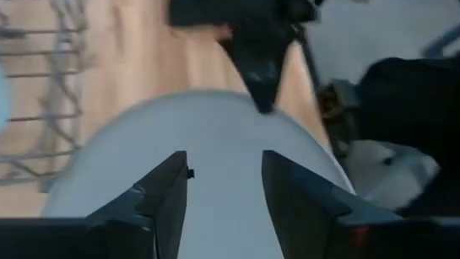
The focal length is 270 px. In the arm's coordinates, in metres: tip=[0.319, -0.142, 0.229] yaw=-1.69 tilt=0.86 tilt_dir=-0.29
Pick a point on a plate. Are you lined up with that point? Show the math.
Plate: at (206, 122)
Spot straight below the gripper: (174, 230)
Offset right in the image ≈ 0.016 m
Offset up in the image ≈ 0.083 m
Image right, in the arm's axes = (cos(yaw), sin(yaw)) = (cos(-1.69), sin(-1.69)) = (-0.119, -0.993)
Image up, in the arm's axes = (-sin(yaw), cos(yaw)) = (0.993, -0.119)
Move = offset right × image right + offset up × image up = 0.016 × (-0.119, -0.993) + 0.083 × (0.993, -0.119) = (0.081, -0.026) m
Target = tip + move = (0.319, -0.142) + (0.081, -0.026) = (0.400, -0.168) m
Length of the move = √(0.081² + (-0.026)²) = 0.085 m
Lined up (within 0.02 m)? 0.085 ≥ 0.02, so no
